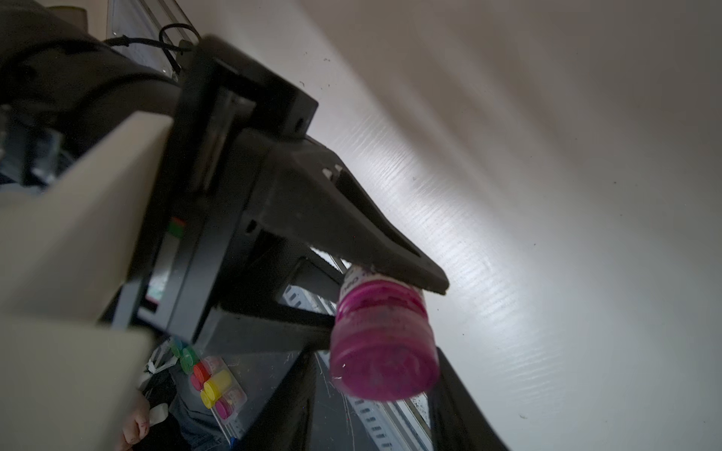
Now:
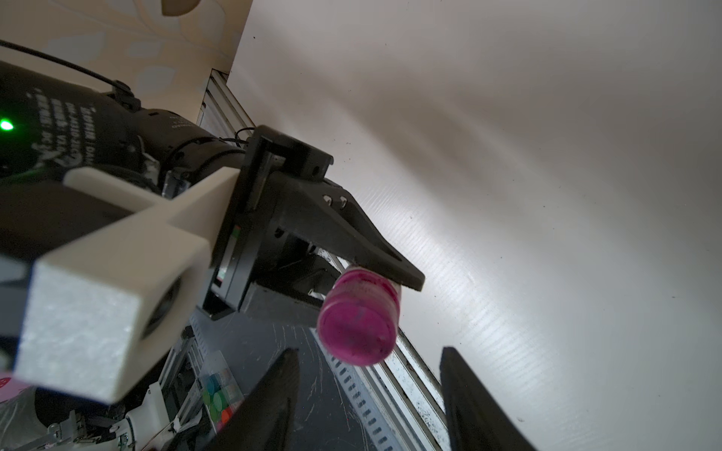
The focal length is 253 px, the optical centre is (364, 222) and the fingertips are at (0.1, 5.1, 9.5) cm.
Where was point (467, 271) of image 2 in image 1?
[484, 255]
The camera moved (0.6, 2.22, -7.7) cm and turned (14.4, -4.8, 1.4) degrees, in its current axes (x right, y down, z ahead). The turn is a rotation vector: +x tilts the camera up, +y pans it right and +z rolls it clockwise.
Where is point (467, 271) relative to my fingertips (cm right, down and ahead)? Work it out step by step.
Same point in image 1: (484, 255)
Lens distortion: small
Corrected for the turn = (484, 255) rotated by (-14.4, 4.8, -1.4) degrees = (522, 323)
Shift in x = 522 - 467 = 55 px
Pixels from centre = 522 - 364 = 158 px
Depth = (focal length * move right - pixels from centre * move ahead) / shift = (253 * 0.6 - 158 * (-7.7)) / 55 = (151.8 - (-1216.6)) / 55 = 1368.4 / 55 = 24.9 cm
Right of the camera: about 10.2 cm
Down from the camera: about 4.5 cm
From the fingertips = (right, down, depth) - fingertips = (10.2, 4.5, 24.9) - (0.1, 5.1, 9.5) = (10.1, -0.6, 15.4) cm
Between the fingers? no
